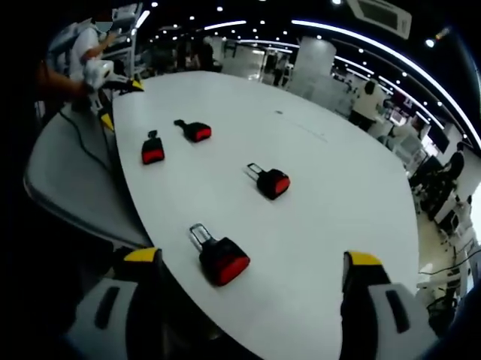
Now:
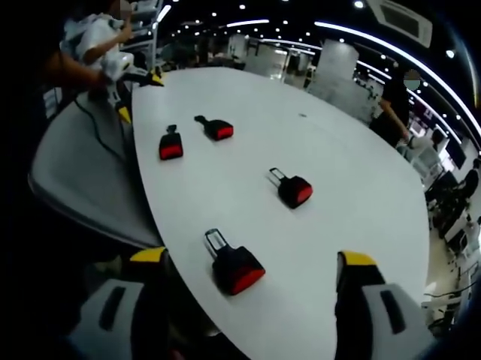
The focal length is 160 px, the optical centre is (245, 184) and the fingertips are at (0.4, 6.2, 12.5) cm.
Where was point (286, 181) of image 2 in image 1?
[264, 175]
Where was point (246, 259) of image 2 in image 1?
[231, 249]
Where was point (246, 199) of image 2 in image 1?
[226, 193]
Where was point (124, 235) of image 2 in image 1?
[115, 235]
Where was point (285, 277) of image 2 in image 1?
[271, 265]
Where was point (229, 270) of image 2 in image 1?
[215, 261]
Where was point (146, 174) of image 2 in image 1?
[130, 178]
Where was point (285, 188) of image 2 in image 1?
[263, 181]
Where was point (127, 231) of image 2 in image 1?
[117, 232]
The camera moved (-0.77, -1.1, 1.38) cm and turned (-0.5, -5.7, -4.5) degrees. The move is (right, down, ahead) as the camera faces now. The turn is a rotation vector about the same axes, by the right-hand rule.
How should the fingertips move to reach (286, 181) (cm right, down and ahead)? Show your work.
In image 1: (264, 175)
Lens distortion: small
With the camera's turn undone = (264, 175) rotated by (0.5, 5.7, 4.5) degrees = (281, 176)
Shift in x = 281 − 286 = -5 px, too small to triangulate
Estimated depth ≈ 26.9 cm
Right of the camera = (x − centre x) × depth ÷ focal length = (286 − 245) × 26.9 ÷ 160 = 6.9 cm
Down from the camera = (y − centre y) × depth ÷ focal length = (181 − 184) × 26.9 ÷ 160 = -0.5 cm
Offset = (right, down, depth) − fingertips = (6.9, -0.5, 26.9) − (0.4, 6.2, 12.5) = (6.5, -6.7, 14.4) cm
If I closed now, would that point be between the fingertips? no
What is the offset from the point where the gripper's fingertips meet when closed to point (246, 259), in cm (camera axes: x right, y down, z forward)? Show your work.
In image 1: (231, 249)
Lens distortion: too large to triangulate
Estimated depth ≈ 17.1 cm
Right of the camera ≈ 0.1 cm
Down from the camera ≈ 8.7 cm
Offset = (right, down, depth) − fingertips = (0.1, 8.7, 17.1) − (0.4, 6.2, 12.5) = (-0.3, 2.5, 4.6) cm
If I closed now, would that point be between the fingertips? no
